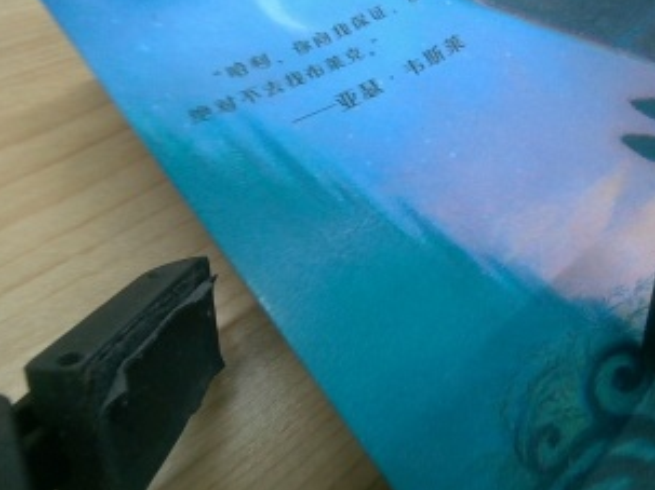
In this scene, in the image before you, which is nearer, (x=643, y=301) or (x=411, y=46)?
(x=643, y=301)

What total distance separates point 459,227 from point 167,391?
0.059m

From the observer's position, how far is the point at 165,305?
74 millimetres

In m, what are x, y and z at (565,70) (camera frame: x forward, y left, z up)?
(0.113, -0.060, 0.044)

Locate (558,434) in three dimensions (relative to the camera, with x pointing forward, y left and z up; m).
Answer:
(0.075, -0.039, -0.032)

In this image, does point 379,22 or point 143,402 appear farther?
point 379,22

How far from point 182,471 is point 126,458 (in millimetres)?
46

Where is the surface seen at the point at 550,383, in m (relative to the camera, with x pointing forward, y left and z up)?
(0.078, -0.039, -0.024)

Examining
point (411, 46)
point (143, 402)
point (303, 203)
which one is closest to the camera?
point (143, 402)

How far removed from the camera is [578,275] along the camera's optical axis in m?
0.088

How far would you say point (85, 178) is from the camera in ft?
0.429

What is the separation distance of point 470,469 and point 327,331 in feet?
0.105

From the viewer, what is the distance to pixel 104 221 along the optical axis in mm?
126

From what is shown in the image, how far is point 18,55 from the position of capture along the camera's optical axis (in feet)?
0.473

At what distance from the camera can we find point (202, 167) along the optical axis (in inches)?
3.67

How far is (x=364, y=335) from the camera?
0.261ft

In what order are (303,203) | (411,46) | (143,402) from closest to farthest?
1. (143,402)
2. (303,203)
3. (411,46)

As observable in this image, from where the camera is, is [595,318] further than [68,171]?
No

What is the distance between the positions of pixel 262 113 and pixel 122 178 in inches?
2.10

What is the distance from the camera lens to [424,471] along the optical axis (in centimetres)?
7.2

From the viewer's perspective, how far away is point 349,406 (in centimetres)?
7.5

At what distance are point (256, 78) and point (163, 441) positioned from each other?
7.3cm

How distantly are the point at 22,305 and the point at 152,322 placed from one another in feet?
0.207
